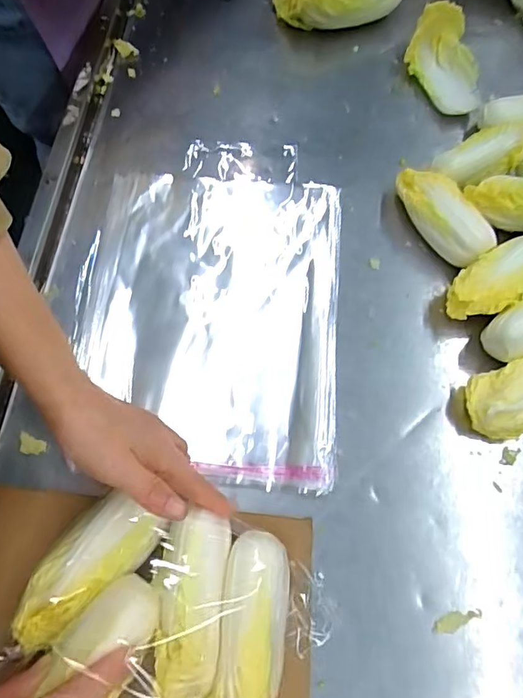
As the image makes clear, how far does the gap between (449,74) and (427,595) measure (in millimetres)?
545

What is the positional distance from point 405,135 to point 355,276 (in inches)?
7.52

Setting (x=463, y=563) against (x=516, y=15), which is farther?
(x=516, y=15)

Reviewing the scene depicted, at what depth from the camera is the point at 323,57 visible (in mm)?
616

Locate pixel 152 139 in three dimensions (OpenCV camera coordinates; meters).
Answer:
(-0.123, -0.237, 0.535)

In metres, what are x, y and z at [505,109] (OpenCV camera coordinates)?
(0.260, -0.257, 0.530)

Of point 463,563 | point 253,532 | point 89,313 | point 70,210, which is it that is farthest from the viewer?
point 70,210

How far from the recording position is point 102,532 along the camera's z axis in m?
0.341

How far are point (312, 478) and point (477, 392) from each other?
156mm

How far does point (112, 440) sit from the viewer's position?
30.8cm

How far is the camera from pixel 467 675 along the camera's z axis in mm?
380

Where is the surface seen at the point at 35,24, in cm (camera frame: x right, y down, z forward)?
(-28.3, -40.8, 57.1)

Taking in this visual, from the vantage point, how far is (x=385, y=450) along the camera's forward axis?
0.430 metres

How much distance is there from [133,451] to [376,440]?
0.707ft

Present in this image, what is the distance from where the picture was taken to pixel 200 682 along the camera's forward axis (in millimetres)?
323

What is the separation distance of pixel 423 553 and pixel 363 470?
73mm

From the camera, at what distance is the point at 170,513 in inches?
12.46

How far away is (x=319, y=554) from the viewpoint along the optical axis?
0.407 metres

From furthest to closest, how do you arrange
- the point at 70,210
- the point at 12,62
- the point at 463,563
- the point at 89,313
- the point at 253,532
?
1. the point at 12,62
2. the point at 70,210
3. the point at 89,313
4. the point at 463,563
5. the point at 253,532

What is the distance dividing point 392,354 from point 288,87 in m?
0.348

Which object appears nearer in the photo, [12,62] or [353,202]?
[353,202]

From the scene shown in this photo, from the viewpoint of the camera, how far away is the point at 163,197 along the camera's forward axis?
50.1 centimetres

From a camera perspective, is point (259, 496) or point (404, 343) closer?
point (259, 496)
